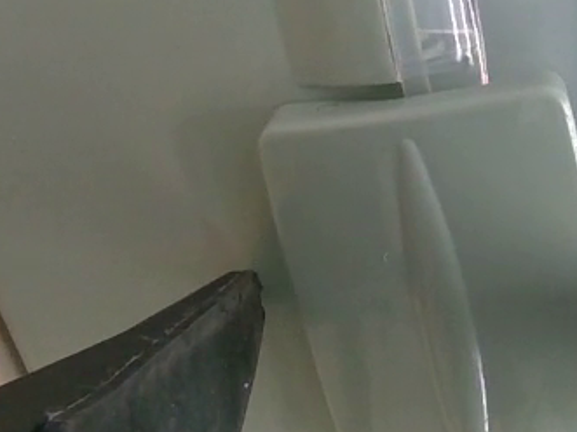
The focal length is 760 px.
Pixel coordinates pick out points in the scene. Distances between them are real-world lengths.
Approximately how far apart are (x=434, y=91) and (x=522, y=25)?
0.80 inches

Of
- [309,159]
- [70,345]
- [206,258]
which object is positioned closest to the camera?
[309,159]

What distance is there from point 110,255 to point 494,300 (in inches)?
3.19

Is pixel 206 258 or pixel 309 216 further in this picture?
pixel 206 258

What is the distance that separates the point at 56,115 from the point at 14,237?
0.031 meters

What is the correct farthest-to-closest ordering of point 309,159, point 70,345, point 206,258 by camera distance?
point 70,345, point 206,258, point 309,159

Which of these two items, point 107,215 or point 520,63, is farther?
point 107,215

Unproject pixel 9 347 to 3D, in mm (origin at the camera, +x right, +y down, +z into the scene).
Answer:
(-65, 32, 202)

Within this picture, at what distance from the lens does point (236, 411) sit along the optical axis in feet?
0.456

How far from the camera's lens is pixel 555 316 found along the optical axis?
0.428 ft

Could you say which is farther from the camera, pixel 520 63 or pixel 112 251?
pixel 112 251

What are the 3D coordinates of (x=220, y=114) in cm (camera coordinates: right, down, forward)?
(-1.2, -1.9, 14.6)

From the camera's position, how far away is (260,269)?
0.514 feet

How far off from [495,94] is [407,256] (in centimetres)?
3.3

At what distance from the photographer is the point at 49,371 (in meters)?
0.103

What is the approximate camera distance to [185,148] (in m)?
0.151

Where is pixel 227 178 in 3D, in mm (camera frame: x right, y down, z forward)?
(-11, -7, 151)

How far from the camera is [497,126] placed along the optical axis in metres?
0.120

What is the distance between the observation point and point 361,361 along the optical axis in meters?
0.144

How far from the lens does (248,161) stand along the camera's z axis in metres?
0.148

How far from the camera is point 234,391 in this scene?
13.7 centimetres
